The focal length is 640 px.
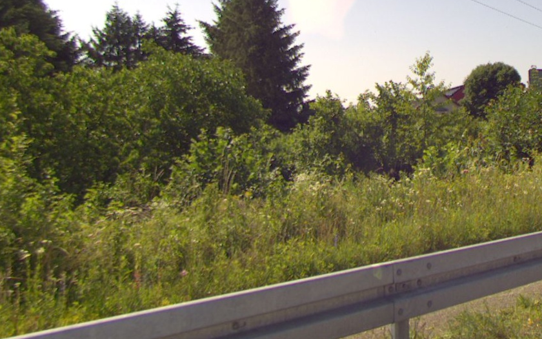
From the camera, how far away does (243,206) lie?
835 centimetres

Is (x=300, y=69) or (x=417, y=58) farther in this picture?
(x=300, y=69)

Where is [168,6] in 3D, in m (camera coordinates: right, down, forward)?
(-10.42, -16.26, 67.46)

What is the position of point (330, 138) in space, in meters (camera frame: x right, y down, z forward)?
(2.04, -1.01, 21.73)

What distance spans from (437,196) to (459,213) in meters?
0.39

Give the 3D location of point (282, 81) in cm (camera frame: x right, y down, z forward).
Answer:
(75, -537, 4071)

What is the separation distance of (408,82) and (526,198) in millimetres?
14124

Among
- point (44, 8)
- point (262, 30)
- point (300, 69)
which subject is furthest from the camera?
point (44, 8)

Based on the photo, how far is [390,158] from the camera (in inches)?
856

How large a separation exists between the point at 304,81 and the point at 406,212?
3403 cm

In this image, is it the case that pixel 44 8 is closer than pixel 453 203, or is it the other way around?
pixel 453 203

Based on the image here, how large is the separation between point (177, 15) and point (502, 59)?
118ft

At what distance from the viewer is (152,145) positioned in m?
25.1

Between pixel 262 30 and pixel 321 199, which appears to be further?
pixel 262 30

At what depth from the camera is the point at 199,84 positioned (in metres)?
25.3

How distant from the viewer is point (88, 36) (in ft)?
206

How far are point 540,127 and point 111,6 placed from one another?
2147 inches

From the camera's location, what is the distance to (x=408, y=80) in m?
23.1

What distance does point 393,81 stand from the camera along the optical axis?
75.0 feet

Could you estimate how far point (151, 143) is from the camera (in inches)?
901

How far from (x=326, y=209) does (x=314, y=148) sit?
539 inches

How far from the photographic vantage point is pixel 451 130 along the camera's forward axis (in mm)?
26620

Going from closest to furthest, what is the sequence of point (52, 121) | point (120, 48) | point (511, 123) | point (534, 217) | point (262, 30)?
point (534, 217) < point (511, 123) < point (52, 121) < point (262, 30) < point (120, 48)
